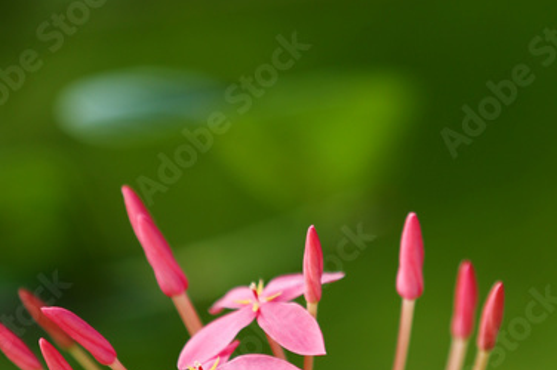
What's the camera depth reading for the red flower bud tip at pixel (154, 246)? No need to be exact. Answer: 0.30 m.
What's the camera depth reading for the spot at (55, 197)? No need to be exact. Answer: 0.43 m.
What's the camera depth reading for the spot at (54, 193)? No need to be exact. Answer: 0.42 m.
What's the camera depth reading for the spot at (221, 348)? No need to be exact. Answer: 0.29 m.
